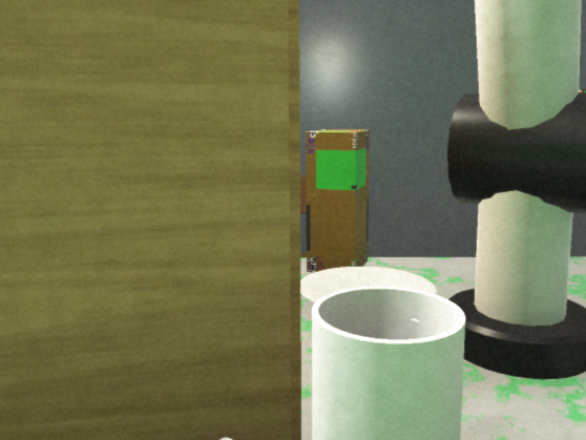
depth from camera for the mug at (386, 396)
Roughly is fine. Write numbers in words. Two hundred fifty-three millimetres.
Would you say the box at (337, 198) lies more than 500 millimetres from where the camera is? Yes.
Camera-to-point at (97, 280) range? Roughly is fine. Write numbers in words. Three hundred four millimetres.
How far is the point at (461, 294) from where the picture was taken? Roughly is fine. Write numbers in words. Five hundred twenty-three millimetres.
please estimate depth for the point at (375, 319)
Roughly is fine. Write numbers in words. Three hundred twenty-five millimetres.
For this image, determine the depth of the point at (64, 244). Roughly is fine. Write numbers in words. Two hundred ninety-seven millimetres.
